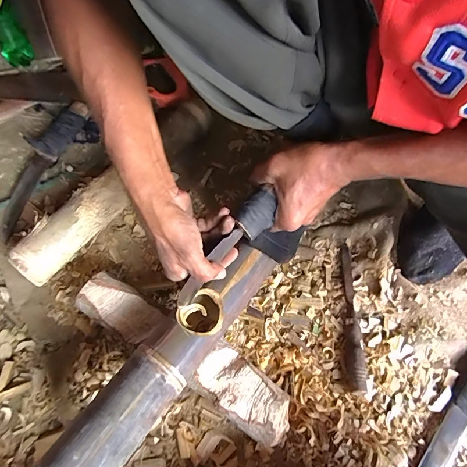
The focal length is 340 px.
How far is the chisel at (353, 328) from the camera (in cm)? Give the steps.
Edge pixels: (349, 249), (352, 392)
Physical span: about 22.1 cm
Apparent span = sqrt((352 - 349)^2 + (392 - 249)^2) = 143 px
Depth = focal length * physical span / apparent span = 340 * 22.1 / 143 = 52.5 cm
